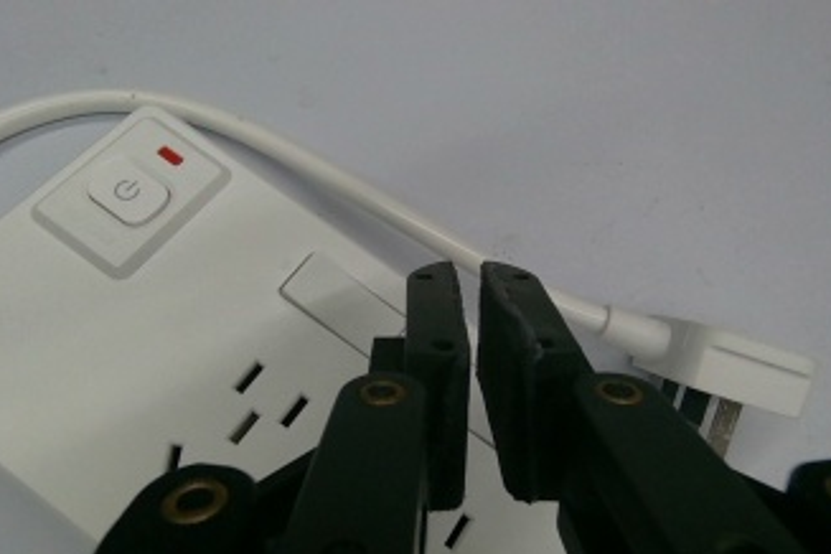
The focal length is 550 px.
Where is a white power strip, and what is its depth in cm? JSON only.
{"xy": [143, 331], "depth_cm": 12.2}
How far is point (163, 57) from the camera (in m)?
0.18
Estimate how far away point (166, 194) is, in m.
0.13
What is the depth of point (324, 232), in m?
0.14
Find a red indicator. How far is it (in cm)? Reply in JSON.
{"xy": [168, 156], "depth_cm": 13.7}
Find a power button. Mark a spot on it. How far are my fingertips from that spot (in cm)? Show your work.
Where the fingertips would meet: pixel (479, 336), depth ≈ 11.2 cm
Power button: pixel (128, 191), depth ≈ 13.1 cm
Forward = object depth − fingertip depth = 13.1 − 11.2 = 1.9 cm
Right of the fingertips ≈ -8.2 cm
Down from the fingertips ≈ -3.4 cm
Total distance = √(forward² + right² + down²) = √(1.9² + (-8.2)² + (-3.4)²) = 9.1 cm
